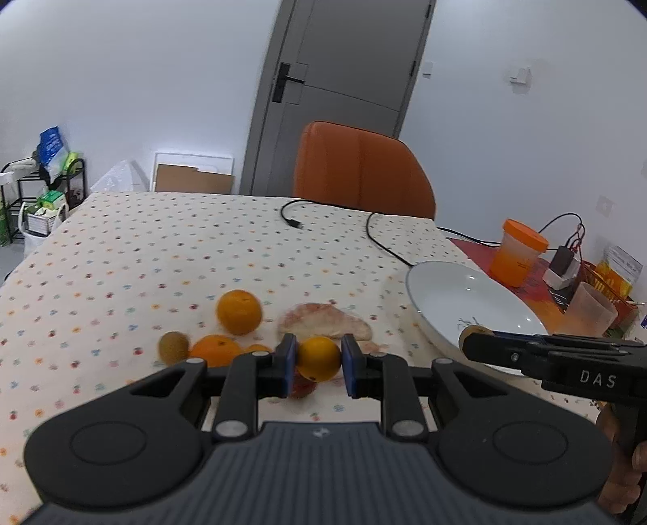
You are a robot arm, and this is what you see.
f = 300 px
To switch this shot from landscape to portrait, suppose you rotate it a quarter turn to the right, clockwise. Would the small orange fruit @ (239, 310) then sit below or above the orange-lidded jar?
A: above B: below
A: above
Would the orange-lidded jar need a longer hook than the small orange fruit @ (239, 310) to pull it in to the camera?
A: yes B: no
A: yes
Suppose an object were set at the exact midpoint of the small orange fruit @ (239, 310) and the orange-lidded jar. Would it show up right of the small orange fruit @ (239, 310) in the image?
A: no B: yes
B: yes
